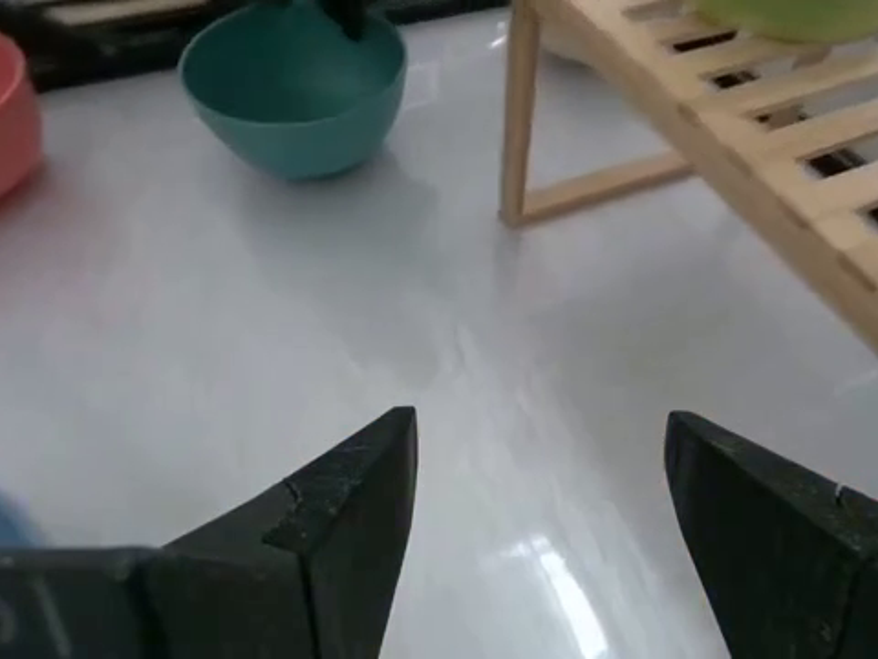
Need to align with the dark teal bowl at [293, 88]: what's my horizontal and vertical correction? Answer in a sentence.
Move 166mm left and 72mm up to align with the dark teal bowl at [293, 88].
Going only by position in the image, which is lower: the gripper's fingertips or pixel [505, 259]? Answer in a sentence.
The gripper's fingertips are lower in the image.
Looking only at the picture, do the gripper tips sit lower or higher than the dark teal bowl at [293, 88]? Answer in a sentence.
The gripper tips are lower in the picture.
